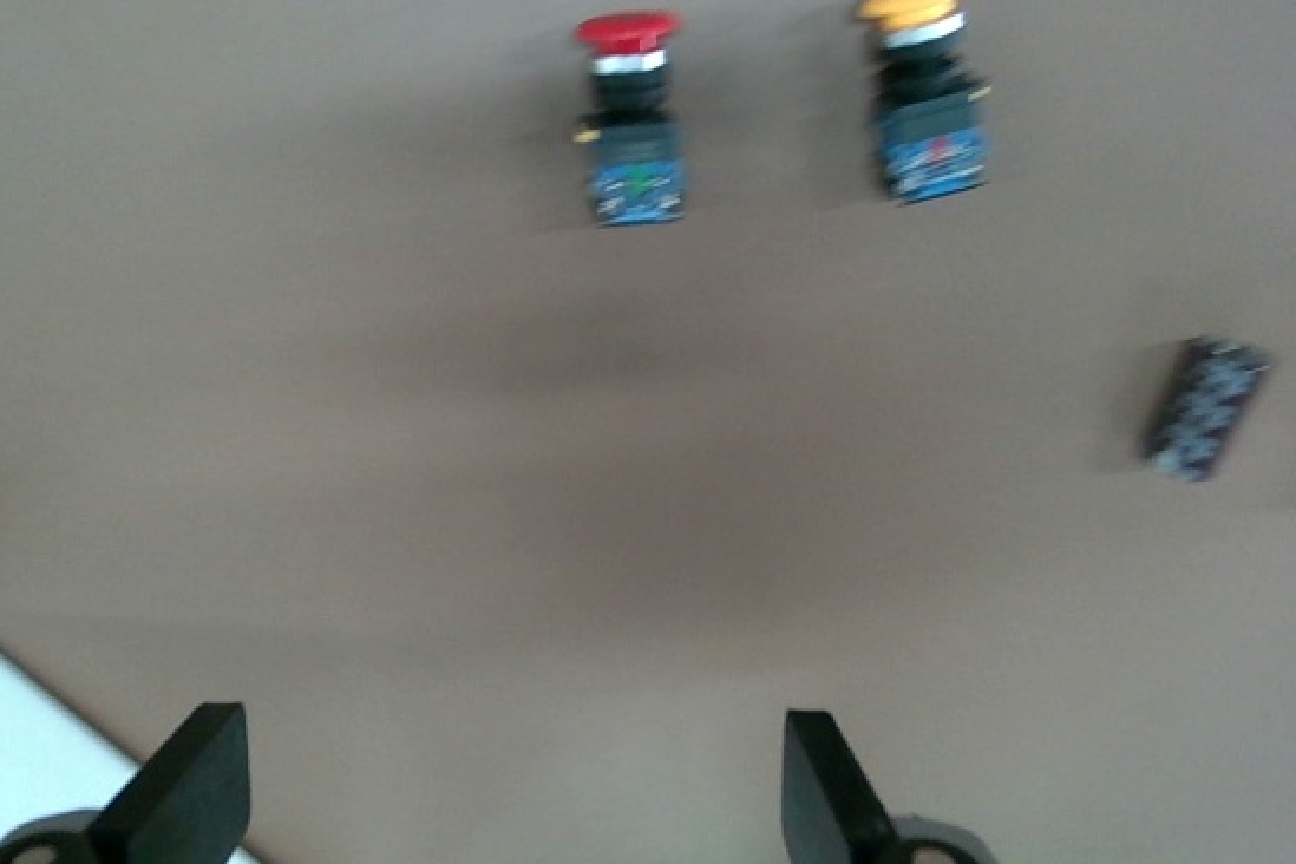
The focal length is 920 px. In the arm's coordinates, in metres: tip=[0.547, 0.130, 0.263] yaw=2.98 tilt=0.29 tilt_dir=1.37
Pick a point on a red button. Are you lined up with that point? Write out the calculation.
Red button: pixel (633, 31)
Going straight down, the gripper lands at: (560, 295)
Gap right in the picture ≈ 0.029 m
Gap up in the picture ≈ 0.111 m
Picture right, in the arm's axes = (cos(yaw), sin(yaw)) = (cos(2.98), sin(2.98)) = (-0.987, 0.161)
Picture up, in the arm's axes = (-sin(yaw), cos(yaw)) = (-0.161, -0.987)
Move = gap right × picture right + gap up × picture up = 0.029 × (-0.987, 0.161) + 0.111 × (-0.161, -0.987) = (-0.046, -0.105) m
Target = tip + move = (0.547, 0.130) + (-0.046, -0.105) = (0.501, 0.025) m
Length of the move = √((-0.046)² + (-0.105)²) = 0.115 m
Lined up (within 0.02 m)? 0.115 ≥ 0.02, so no
